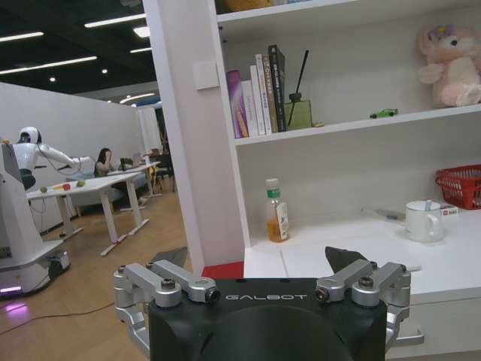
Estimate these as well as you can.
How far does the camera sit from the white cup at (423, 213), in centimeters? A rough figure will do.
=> roughly 79 cm
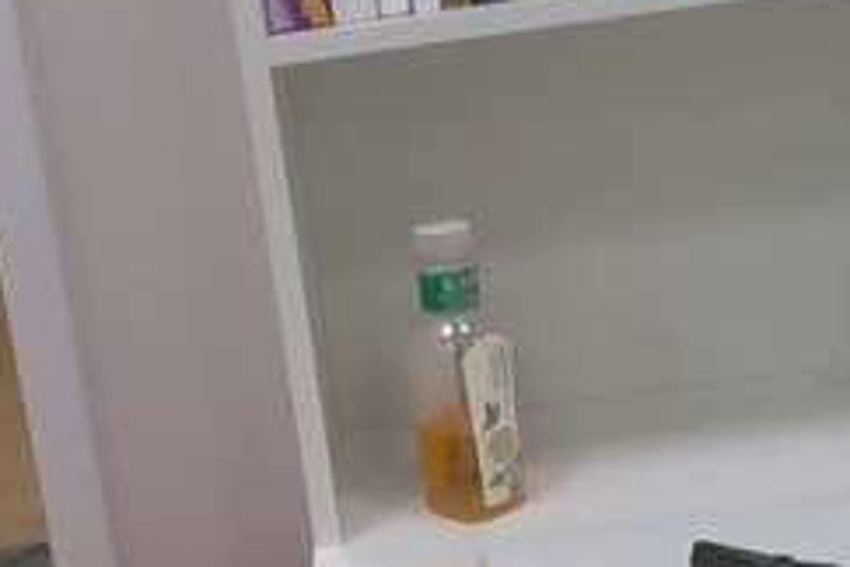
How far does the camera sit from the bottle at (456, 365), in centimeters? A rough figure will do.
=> roughly 93 cm
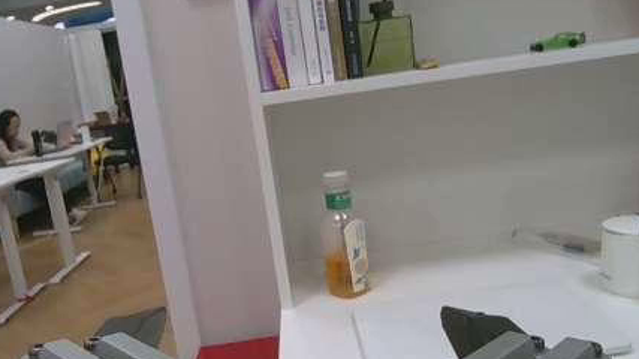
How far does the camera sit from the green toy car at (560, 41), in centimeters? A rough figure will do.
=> roughly 93 cm
